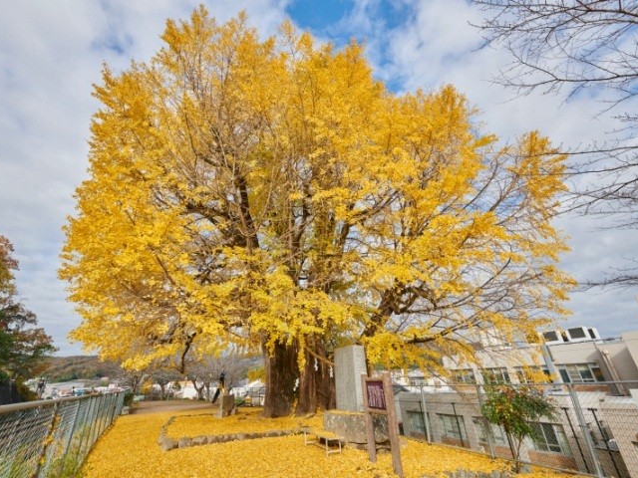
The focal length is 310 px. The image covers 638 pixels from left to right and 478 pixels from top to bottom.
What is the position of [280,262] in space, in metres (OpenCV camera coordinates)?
(-1.02, 0.60, 8.05)

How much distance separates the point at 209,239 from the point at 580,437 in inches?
684

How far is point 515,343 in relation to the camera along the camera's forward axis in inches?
334

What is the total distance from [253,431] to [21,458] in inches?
229

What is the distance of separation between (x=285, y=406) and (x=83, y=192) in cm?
907

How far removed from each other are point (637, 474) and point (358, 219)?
1342 centimetres

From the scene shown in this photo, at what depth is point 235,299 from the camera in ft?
24.8

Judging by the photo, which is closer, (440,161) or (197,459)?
(197,459)

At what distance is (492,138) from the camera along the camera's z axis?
7.59m

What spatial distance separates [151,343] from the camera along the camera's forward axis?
8.65m

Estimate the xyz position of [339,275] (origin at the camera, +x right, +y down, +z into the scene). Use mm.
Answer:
(579, 1060, 9128)

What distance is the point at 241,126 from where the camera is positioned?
334 inches

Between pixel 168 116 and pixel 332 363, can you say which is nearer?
pixel 168 116

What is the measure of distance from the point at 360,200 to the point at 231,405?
35.5 feet

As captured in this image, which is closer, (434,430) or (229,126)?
(229,126)

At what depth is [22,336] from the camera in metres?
25.8

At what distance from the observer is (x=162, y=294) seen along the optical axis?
23.8 feet

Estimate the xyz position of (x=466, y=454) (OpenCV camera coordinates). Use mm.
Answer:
(2974, 4386, 6466)

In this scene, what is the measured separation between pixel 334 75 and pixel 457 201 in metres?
4.41

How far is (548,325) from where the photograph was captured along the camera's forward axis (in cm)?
805

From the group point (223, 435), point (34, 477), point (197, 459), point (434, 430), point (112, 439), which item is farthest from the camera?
point (434, 430)

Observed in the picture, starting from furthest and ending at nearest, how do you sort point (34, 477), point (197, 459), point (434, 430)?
point (434, 430)
point (197, 459)
point (34, 477)

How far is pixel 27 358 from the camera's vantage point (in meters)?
25.9
